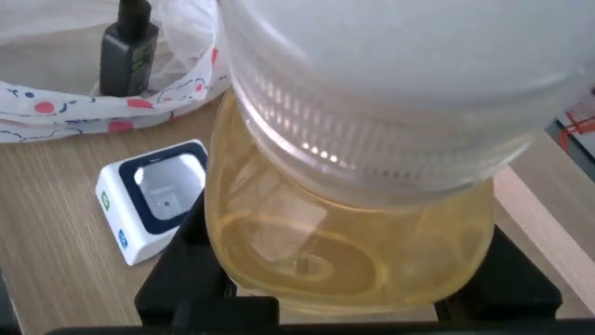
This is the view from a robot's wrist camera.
**Give me the depth of point [536, 179]. Give it in cm. Digits only.**
26.1

**Find the depth of point [165, 169]. Give it in cm. Digits only.**
32.1

**Which is more close to camera, point [76, 31] or point [84, 182]?**
point [84, 182]

**How much distance separates the camera from point [22, 279]? Give it in cm. Digits only.**
26.3

**Tell me the distance from the viewpoint to point [165, 88]. Give it in cm. Digits only.**
41.0

**What depth does the camera see point [81, 234] at? Give it in cm. Digits only.**
30.3

